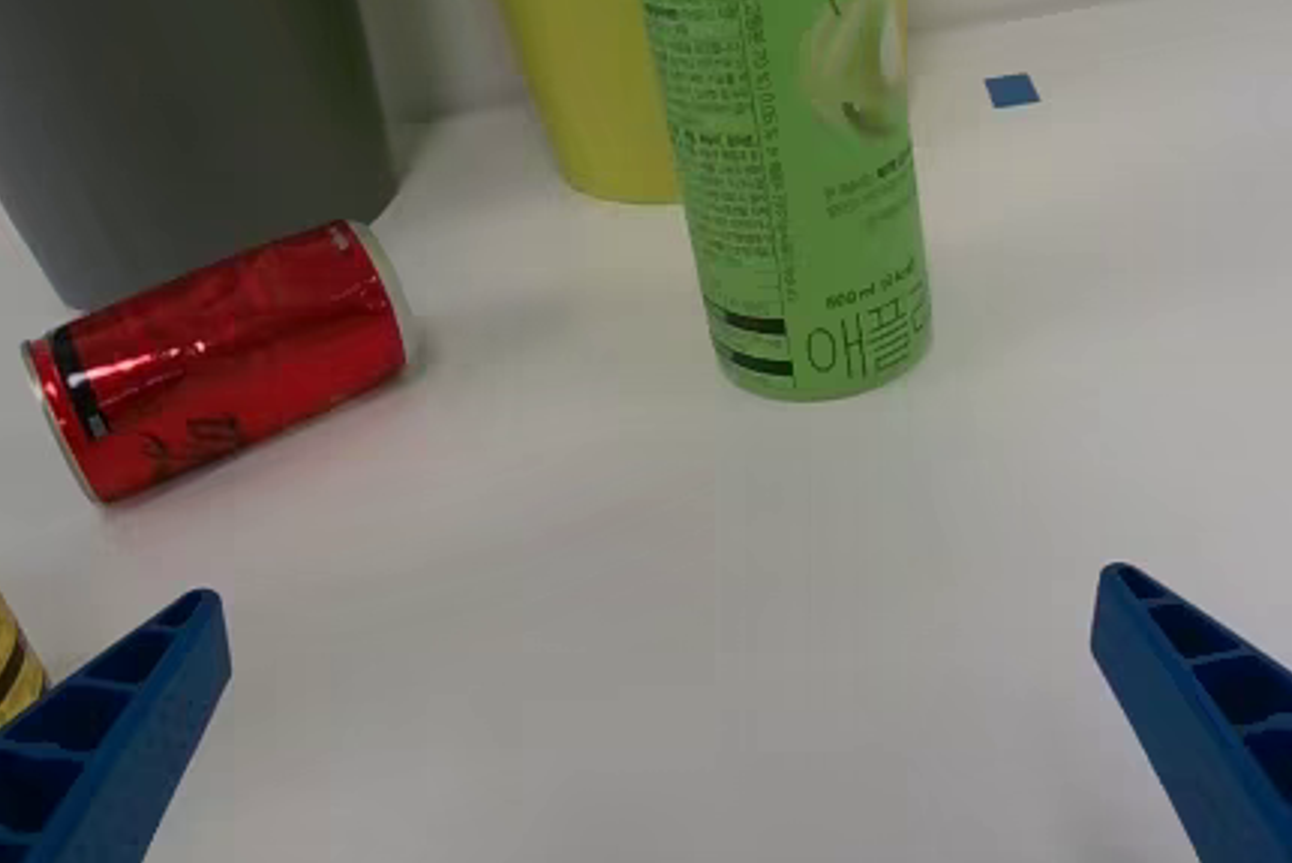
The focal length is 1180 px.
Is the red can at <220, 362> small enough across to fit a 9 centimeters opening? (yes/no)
yes
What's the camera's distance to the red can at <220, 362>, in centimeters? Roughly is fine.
34 centimeters from the camera.
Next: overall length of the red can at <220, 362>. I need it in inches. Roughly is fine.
Best guess, 4 inches.
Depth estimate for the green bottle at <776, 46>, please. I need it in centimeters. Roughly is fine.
The green bottle at <776, 46> sits about 28 centimeters away.
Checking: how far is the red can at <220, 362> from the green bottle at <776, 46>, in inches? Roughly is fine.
About 7 inches, straight-line.
